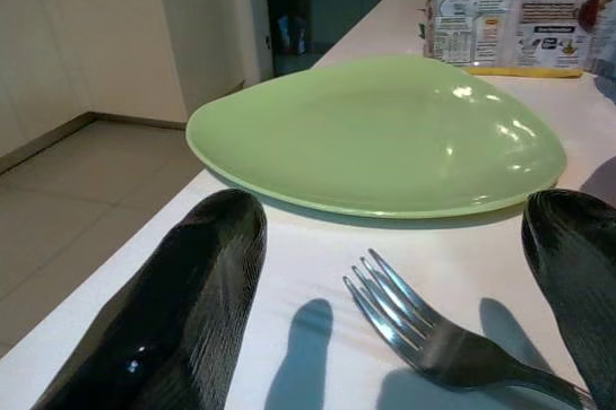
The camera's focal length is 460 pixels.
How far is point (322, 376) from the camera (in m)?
0.150
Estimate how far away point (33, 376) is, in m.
0.151
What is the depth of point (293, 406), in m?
0.142
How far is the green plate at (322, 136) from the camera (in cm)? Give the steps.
Actual size ≈ 22.9 cm
Opposite edges: (187, 136), (555, 136)
Size in pixels = 555 - 187 = 368 px
Depth = focal length × actual size / size in pixels = 460 × 22.9 / 368 = 28.6 cm
